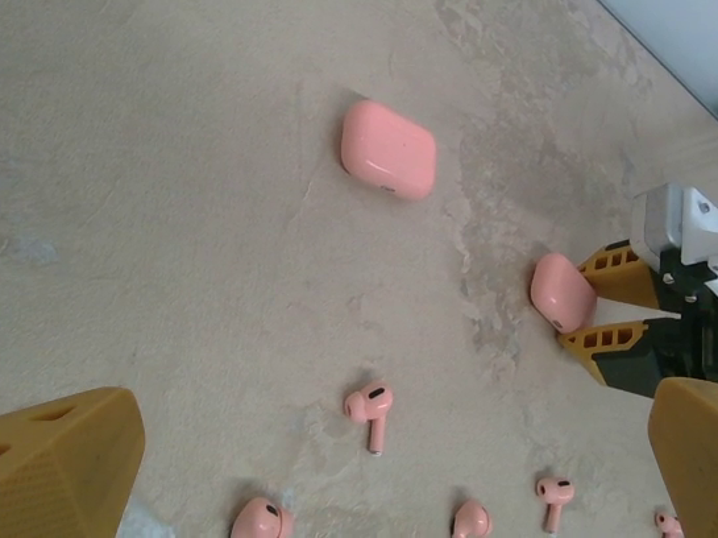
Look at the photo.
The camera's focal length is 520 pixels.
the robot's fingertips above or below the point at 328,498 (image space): above
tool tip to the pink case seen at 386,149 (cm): 18.8
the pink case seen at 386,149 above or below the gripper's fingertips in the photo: above
